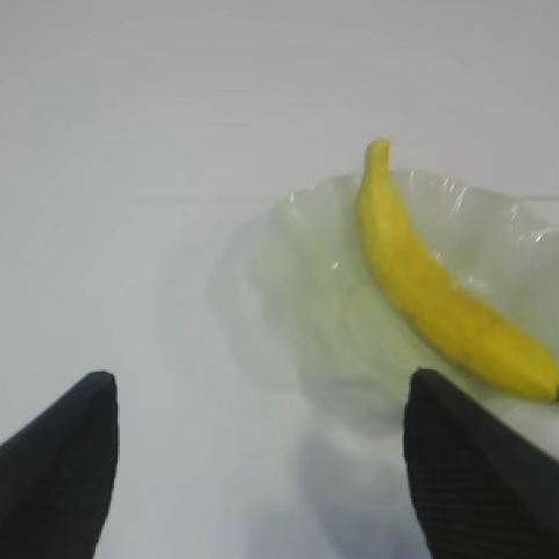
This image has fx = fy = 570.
Determine the left-right offset of the banana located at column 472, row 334 from the fingertips.
Right 12.9 centimeters.
In the approach direction, what's the distance between the fingertips and the banana?
20.6 centimeters.
